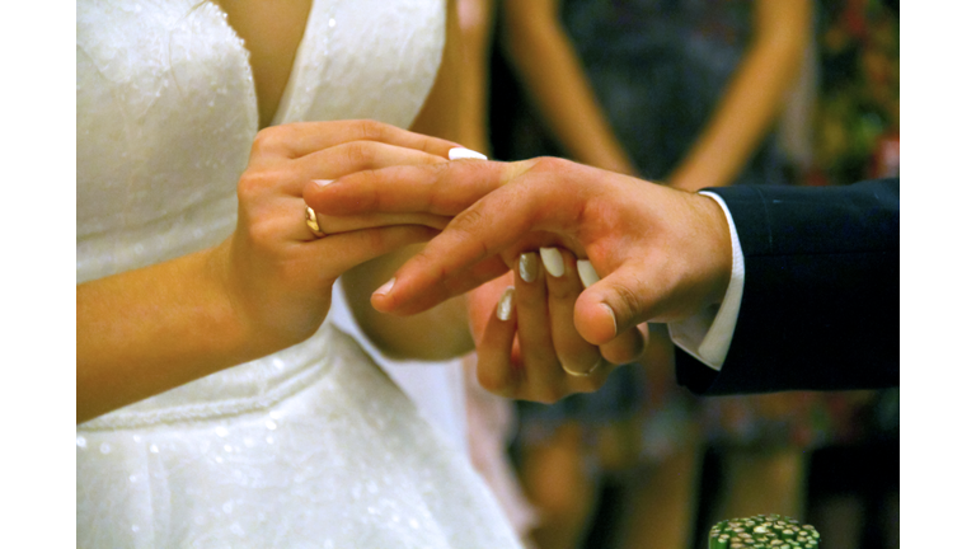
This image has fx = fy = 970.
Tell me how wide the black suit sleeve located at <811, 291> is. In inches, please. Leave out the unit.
5
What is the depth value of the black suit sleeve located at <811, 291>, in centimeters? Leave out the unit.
55
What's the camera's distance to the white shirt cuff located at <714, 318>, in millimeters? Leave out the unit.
551
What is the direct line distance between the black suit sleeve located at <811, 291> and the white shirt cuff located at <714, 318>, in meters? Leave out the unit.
0.06
